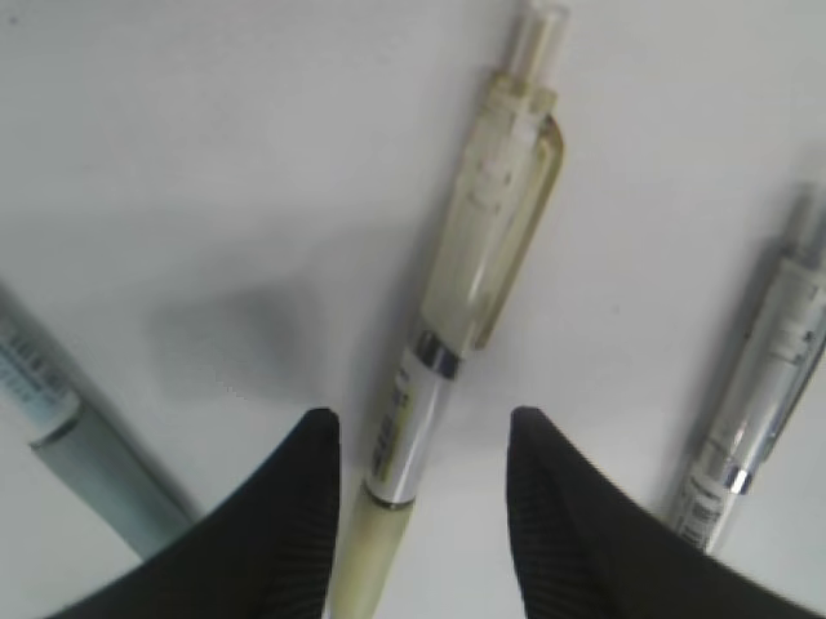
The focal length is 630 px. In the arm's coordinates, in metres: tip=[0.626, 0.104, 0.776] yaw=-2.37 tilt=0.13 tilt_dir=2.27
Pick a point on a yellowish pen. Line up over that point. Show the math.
Yellowish pen: at (452, 350)
Where the gripper would land: (425, 445)
Offset right in the image ~ 0.004 m
Offset up in the image ~ 0.023 m
Image right, in the arm's axes = (cos(yaw), sin(yaw)) = (cos(-2.37), sin(-2.37)) = (-0.717, -0.697)
Image up, in the arm's axes = (-sin(yaw), cos(yaw)) = (0.697, -0.717)
Move = offset right * image right + offset up * image up = 0.004 * (-0.717, -0.697) + 0.023 * (0.697, -0.717) = (0.013, -0.019) m
Target = tip + move = (0.626, 0.104) + (0.013, -0.019) = (0.639, 0.085) m
Distance to move = sqrt(0.013**2 + (-0.019)**2) = 0.023 m
Lined up before the move (within 0.02 m)? 0.023 >= 0.02, so no
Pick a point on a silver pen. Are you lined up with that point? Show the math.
Silver pen: at (755, 401)
Where the gripper would land: (425, 445)
Offset right in the image ~ 0.062 m
Offset up in the image ~ 0.009 m
Image right, in the arm's axes = (cos(yaw), sin(yaw)) = (cos(-2.37), sin(-2.37)) = (-0.717, -0.697)
Image up, in the arm's axes = (-sin(yaw), cos(yaw)) = (0.697, -0.717)
Move = offset right * image right + offset up * image up = 0.062 * (-0.717, -0.697) + 0.009 * (0.697, -0.717) = (-0.038, -0.050) m
Target = tip + move = (0.626, 0.104) + (-0.038, -0.050) = (0.588, 0.054) m
Distance to move = sqrt((-0.038)**2 + (-0.050)**2) = 0.063 m
Lined up (within 0.02 m)? 0.063 >= 0.02, so no
